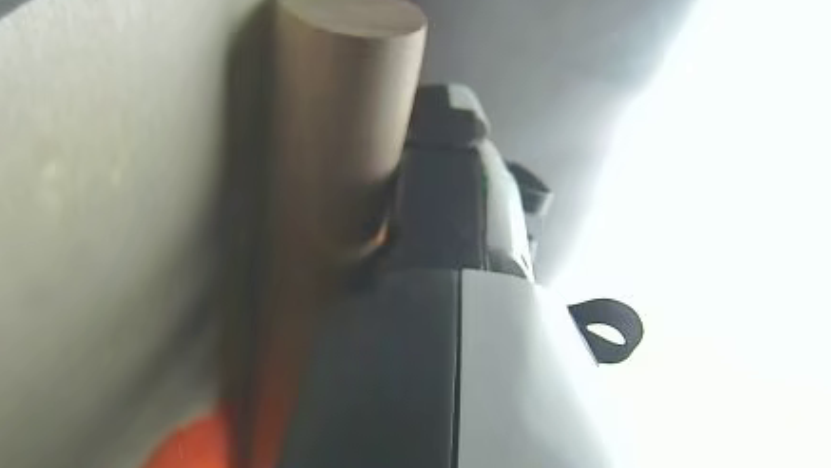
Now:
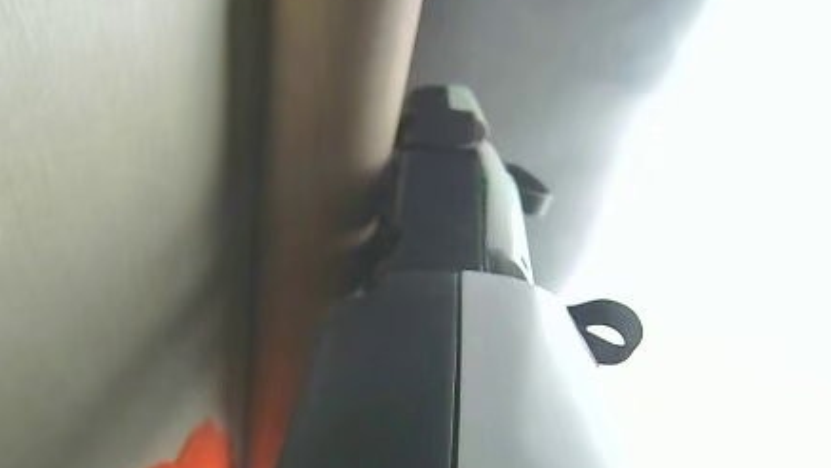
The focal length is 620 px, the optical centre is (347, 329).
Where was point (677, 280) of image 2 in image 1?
[665, 273]
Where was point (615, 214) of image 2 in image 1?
[607, 208]
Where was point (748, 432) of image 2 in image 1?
[732, 421]
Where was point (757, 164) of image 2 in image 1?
[740, 161]
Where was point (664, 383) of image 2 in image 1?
[652, 373]
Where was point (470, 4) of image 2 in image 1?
[473, 8]
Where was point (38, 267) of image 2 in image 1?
[125, 219]
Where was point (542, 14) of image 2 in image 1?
[541, 17]
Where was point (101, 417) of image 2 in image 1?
[158, 371]
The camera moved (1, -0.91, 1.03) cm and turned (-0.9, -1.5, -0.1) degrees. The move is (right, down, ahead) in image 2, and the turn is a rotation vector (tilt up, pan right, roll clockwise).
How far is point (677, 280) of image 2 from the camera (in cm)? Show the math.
Match in image 1: (665, 273)
Lens distortion: small
With the camera's turn undone = (665, 273) rotated by (0.9, 1.5, 0.1) degrees = (686, 263)
Shift in y = 263 - 280 = -17 px
Pixels from centre = 263 - 329 = -66 px
Depth = (focal length * move down - pixels from centre * move ahead) / shift = (620 * (-0.91) - (-66) * 1.03) / (-17) = (-564.2 - (-67.98)) / (-17) = -496.22 / (-17) = 29.2 cm
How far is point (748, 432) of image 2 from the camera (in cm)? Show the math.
Match in image 1: (732, 421)
Lens distortion: small
With the camera's turn undone = (732, 421) rotated by (0.9, 1.5, 0.1) degrees = (754, 413)
Shift in y = 413 - 432 = -19 px
Pixels from centre = 413 - 329 = 84 px
Depth = (focal length * move down - pixels from centre * move ahead) / shift = (620 * (-0.91) - 84 * 1.03) / (-19) = (-564.2 - 86.52) / (-19) = -650.72 / (-19) = 34.2 cm
